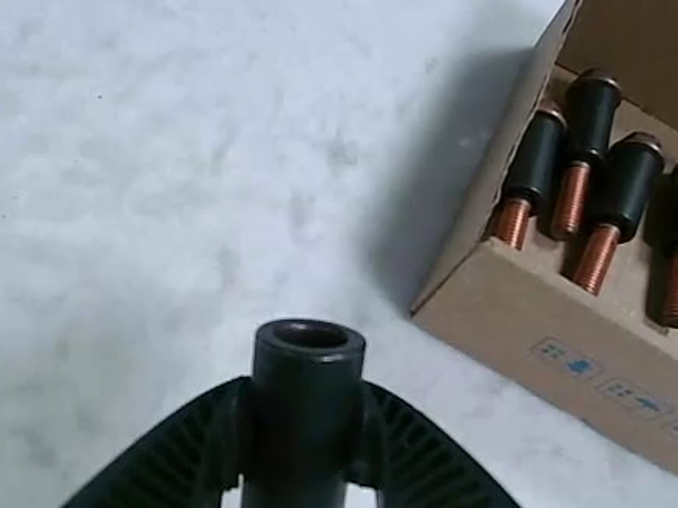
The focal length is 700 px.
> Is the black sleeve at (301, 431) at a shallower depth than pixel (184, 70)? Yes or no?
Yes
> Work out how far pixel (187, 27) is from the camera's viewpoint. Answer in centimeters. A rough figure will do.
About 27 centimeters
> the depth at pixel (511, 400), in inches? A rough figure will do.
About 9 inches
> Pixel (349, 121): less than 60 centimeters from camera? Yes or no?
Yes
